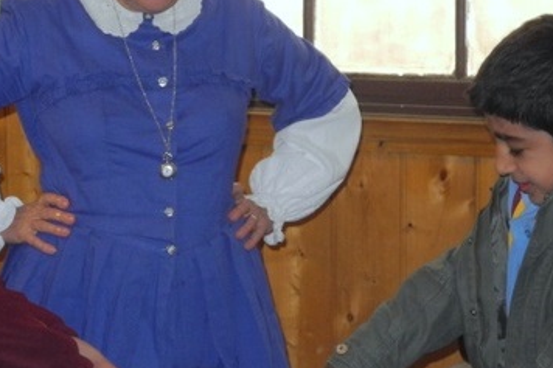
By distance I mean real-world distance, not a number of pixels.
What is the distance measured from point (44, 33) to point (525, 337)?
1.04 metres

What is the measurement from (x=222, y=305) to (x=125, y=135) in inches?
13.9

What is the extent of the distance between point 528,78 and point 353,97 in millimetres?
955

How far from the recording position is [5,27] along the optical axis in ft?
9.71

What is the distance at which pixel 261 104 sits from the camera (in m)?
3.86

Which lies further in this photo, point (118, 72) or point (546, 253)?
point (118, 72)

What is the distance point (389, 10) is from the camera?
3.74 meters

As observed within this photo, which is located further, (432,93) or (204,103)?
(432,93)

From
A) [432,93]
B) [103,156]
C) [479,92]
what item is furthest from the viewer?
[432,93]

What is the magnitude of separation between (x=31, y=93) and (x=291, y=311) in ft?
3.55

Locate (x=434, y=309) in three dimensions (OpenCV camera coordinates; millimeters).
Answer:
(257, 205, 2703)

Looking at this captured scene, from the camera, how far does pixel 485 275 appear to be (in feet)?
8.55

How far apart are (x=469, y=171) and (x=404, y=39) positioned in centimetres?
35

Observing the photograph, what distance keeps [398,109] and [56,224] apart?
1046 mm

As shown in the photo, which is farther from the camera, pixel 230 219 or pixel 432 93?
pixel 432 93

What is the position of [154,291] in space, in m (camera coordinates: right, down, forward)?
(-0.22, 0.19, 2.92)

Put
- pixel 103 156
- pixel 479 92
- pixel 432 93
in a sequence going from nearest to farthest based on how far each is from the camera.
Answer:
pixel 479 92 → pixel 103 156 → pixel 432 93

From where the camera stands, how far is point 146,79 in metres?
2.96

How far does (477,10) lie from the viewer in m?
3.67

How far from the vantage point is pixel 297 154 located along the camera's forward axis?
10.7 ft

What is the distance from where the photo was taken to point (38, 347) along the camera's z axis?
7.97 ft

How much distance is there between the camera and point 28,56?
2.94 meters

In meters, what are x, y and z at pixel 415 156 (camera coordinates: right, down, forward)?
(0.31, -0.06, 3.66)
